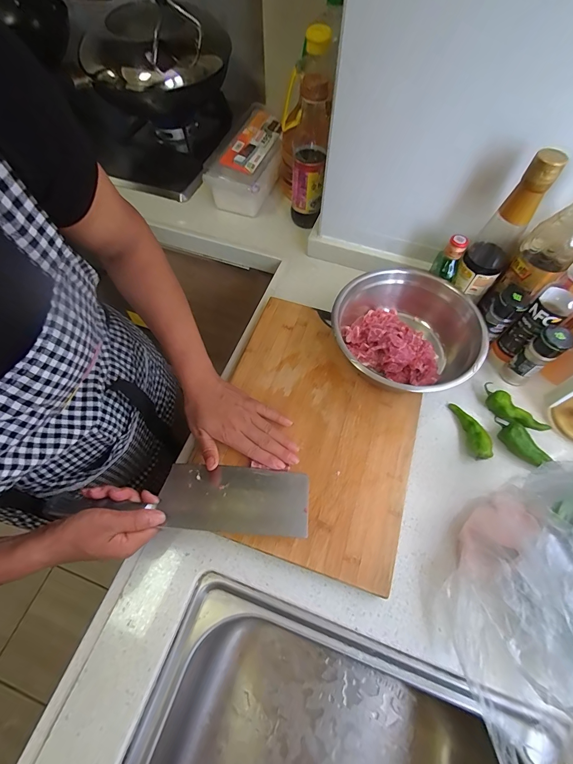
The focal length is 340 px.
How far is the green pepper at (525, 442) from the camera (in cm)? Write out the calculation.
Edges: (497, 419), (539, 466)
Real span ≈ 8.8 cm
Span in pixels = √((539 − 497)² + (466 − 419)²) = 63 px
Distance = focal length × real span ÷ span in pixels = 340 × 8.8 ÷ 63 = 47.5 cm
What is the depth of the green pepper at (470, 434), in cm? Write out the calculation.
Edges: (454, 404), (479, 460)
Real span ≈ 8.7 cm
Span in pixels = √((479 − 454)² + (460 − 404)²) = 61 px
Distance = focal length × real span ÷ span in pixels = 340 × 8.7 ÷ 61 = 48.5 cm
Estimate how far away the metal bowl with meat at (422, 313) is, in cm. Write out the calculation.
Edges: (332, 330), (487, 330)
Real span ≈ 23.3 cm
Span in pixels = 487 − 332 = 155 px
Distance = focal length × real span ÷ span in pixels = 340 × 23.3 ÷ 155 = 51.1 cm
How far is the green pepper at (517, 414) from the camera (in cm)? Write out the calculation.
Edges: (484, 384), (543, 431)
Real span ≈ 10.8 cm
Span in pixels = √((543 − 484)² + (431 − 384)²) = 75 px
Distance = focal length × real span ÷ span in pixels = 340 × 10.8 ÷ 75 = 49.0 cm
